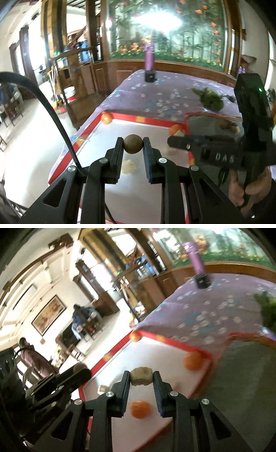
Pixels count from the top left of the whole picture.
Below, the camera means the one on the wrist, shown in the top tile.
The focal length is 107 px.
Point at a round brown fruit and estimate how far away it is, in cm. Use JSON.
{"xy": [133, 144], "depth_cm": 10.8}
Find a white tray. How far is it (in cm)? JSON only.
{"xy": [138, 198], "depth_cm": 14.3}
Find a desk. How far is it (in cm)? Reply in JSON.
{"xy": [155, 89], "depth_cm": 50.1}
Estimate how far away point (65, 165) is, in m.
0.18
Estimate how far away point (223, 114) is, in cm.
31.9
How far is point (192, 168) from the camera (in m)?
0.06
